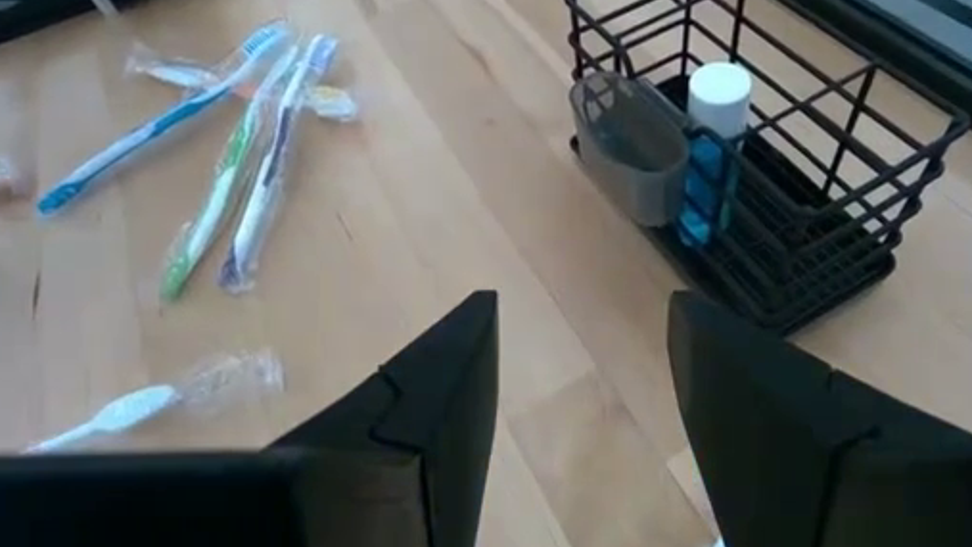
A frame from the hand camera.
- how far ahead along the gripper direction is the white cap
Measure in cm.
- 13.5 cm
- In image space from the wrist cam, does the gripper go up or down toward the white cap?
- up
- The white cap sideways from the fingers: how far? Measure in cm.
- 5.8 cm right
